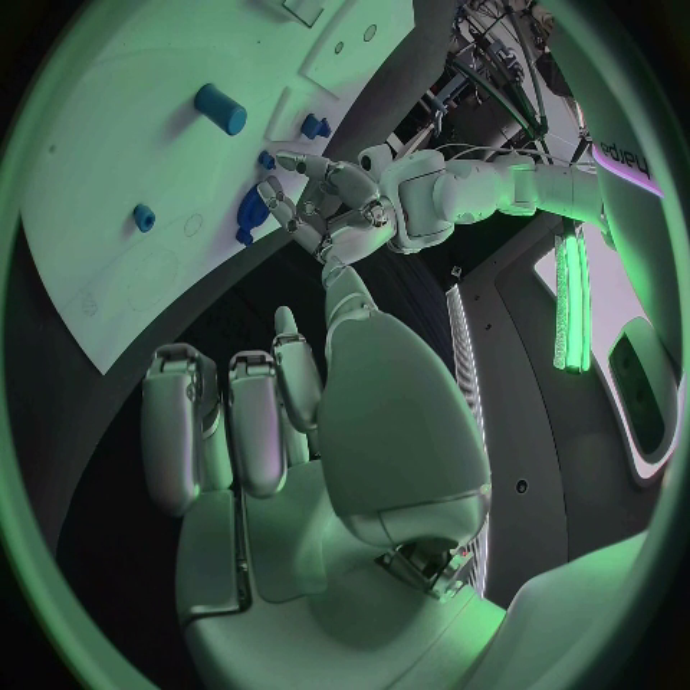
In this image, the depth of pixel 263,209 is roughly 9 in.
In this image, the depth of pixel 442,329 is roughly 88 in.
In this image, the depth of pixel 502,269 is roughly 87 in.
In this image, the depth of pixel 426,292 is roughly 86 in.
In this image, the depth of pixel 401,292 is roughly 66 in.
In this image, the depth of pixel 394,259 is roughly 71 in.
